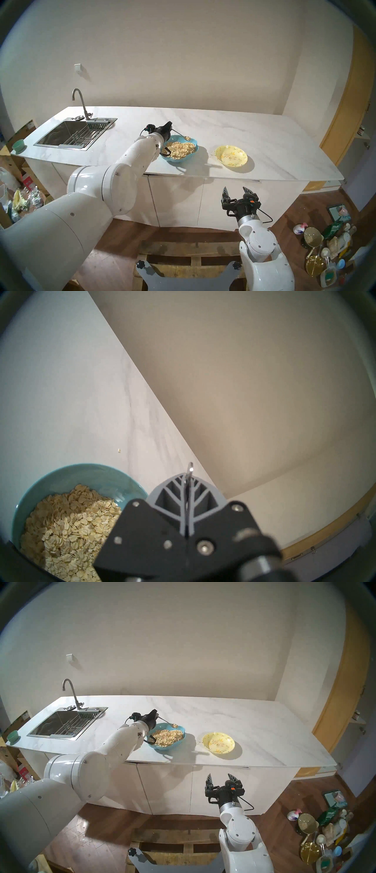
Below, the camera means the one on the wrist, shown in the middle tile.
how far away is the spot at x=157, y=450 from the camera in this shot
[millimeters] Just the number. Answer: 449
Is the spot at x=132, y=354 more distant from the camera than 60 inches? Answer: Nope
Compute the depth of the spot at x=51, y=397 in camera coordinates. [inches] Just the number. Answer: 7
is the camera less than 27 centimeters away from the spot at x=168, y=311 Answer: Nope
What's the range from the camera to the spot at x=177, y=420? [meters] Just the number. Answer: 0.95
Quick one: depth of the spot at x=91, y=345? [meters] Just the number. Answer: 0.35
